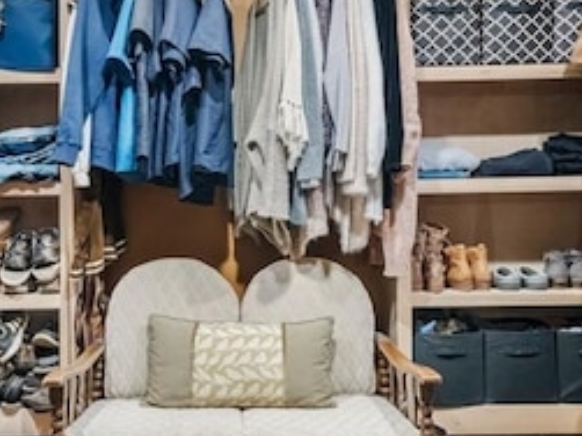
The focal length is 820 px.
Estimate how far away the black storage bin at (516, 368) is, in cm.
314.5
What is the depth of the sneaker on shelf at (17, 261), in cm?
314.6
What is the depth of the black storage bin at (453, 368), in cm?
313.7
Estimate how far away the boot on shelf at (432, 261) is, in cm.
321.3
